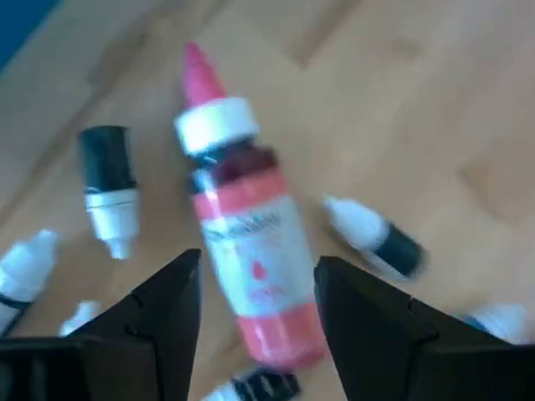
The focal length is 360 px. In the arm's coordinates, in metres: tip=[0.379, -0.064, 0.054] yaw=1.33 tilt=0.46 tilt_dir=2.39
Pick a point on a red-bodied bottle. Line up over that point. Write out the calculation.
Red-bodied bottle: pixel (243, 223)
Spot straight below the gripper: (238, 257)
Gap right in the image ≈ 0.002 m
Gap up in the image ≈ 0.014 m
Image right, in the arm's axes = (cos(yaw), sin(yaw)) = (cos(1.33), sin(1.33)) = (0.238, 0.971)
Image up, in the arm's axes = (-sin(yaw), cos(yaw)) = (-0.971, 0.238)
Move = gap right · image right + gap up · image up = 0.002 · (0.238, 0.971) + 0.014 · (-0.971, 0.238) = (-0.013, 0.005) m
Goal = tip + move = (0.379, -0.064) + (-0.013, 0.005) = (0.366, -0.059) m
Length of the move = √((-0.013)² + 0.005²) = 0.014 m
Already lined up (within 0.02 m)? 0.014 < 0.02, so yes
